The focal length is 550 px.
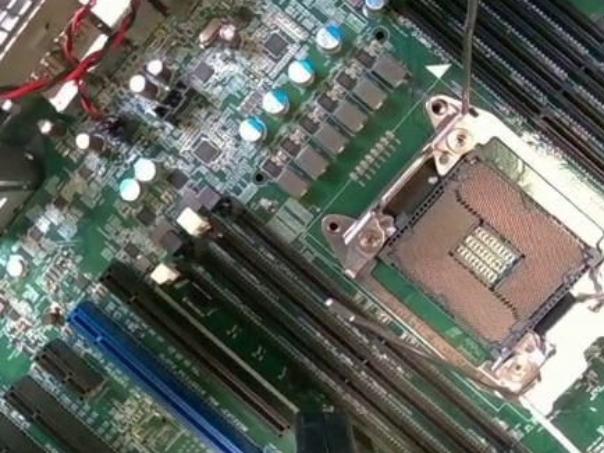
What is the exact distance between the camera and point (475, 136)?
19.4 centimetres

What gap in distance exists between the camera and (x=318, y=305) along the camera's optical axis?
0.204 metres

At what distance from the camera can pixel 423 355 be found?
20.4 cm

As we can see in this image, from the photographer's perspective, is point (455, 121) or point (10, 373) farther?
point (10, 373)

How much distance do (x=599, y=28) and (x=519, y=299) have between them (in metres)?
0.096

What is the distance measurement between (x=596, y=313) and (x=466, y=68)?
0.318ft

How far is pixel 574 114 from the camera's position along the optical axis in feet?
0.622

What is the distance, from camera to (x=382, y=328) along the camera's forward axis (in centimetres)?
20.2

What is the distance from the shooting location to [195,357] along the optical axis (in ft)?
0.651

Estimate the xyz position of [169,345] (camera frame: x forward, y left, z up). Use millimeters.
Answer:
(210, 52, -46)

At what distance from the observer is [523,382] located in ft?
0.647

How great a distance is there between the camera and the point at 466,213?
0.647 feet

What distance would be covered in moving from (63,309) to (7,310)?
0.077 ft

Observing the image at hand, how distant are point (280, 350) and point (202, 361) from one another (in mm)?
29

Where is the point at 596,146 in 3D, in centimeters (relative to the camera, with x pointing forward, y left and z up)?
(19.4, -10.2, 2.8)

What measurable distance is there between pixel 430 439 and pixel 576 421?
0.053 metres

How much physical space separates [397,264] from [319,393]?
2.17 inches

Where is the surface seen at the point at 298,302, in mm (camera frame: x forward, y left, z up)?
(200, 1, -28)

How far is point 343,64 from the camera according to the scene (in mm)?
197

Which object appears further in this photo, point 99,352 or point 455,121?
point 99,352
